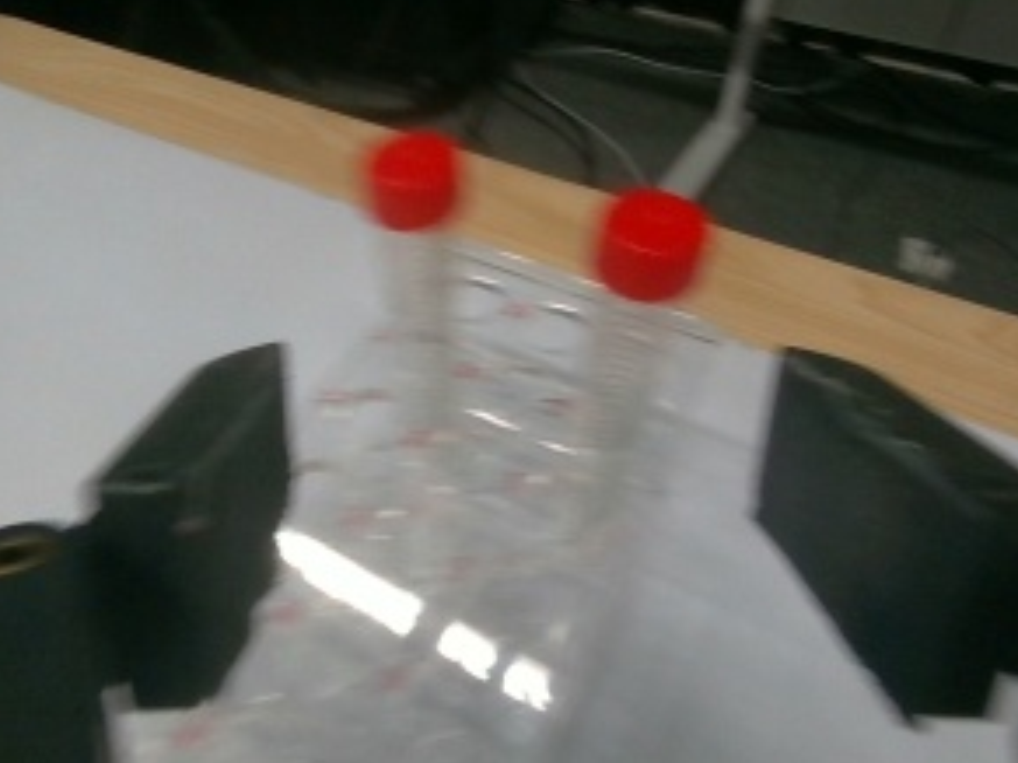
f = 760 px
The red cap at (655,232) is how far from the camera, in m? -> Close to 0.132m.
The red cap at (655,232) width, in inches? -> 0.7in wide.
